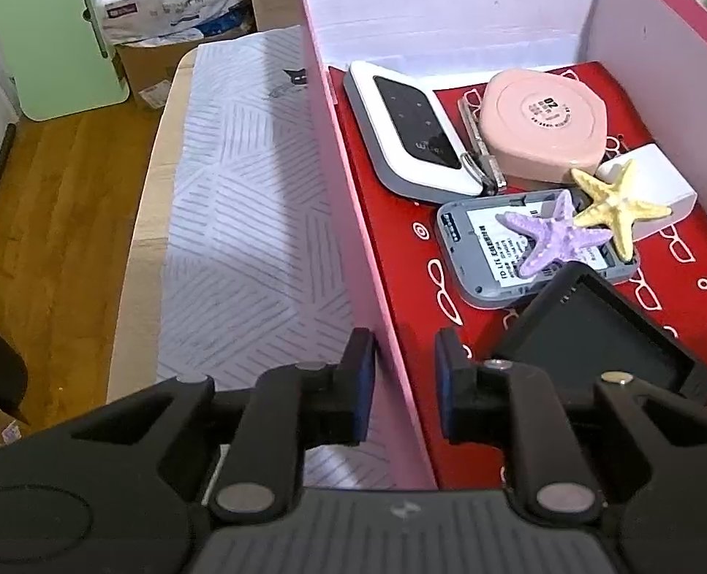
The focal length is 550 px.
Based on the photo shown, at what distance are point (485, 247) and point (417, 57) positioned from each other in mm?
154

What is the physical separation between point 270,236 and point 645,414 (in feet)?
0.77

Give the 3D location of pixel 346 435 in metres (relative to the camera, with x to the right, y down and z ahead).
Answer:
(-0.002, 0.029, 0.105)

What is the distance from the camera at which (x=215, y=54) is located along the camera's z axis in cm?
37.5

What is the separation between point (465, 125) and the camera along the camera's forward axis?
28.0cm

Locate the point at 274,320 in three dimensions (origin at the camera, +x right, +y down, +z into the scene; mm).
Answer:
(-38, 16, 262)

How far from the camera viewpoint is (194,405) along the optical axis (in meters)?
0.09

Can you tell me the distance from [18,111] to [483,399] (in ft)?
6.01

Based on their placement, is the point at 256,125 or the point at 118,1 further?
the point at 118,1

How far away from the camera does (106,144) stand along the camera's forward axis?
1.38 meters

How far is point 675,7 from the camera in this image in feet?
0.78

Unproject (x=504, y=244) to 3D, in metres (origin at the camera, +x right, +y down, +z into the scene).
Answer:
(0.071, -0.020, 0.252)

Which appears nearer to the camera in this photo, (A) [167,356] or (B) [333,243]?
(A) [167,356]

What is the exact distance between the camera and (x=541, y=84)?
0.29 metres

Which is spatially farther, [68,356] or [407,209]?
[68,356]

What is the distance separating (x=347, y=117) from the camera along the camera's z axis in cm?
28.5

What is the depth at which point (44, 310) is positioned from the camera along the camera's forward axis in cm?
112.3

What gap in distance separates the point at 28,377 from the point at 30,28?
0.94m

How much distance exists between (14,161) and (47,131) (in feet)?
0.46

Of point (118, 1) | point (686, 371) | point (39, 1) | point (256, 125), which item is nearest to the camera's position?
point (686, 371)

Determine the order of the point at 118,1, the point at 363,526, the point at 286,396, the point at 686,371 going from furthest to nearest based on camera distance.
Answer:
1. the point at 118,1
2. the point at 686,371
3. the point at 286,396
4. the point at 363,526

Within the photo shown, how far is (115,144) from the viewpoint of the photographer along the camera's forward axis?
137.2 centimetres

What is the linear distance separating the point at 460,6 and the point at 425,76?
54 millimetres
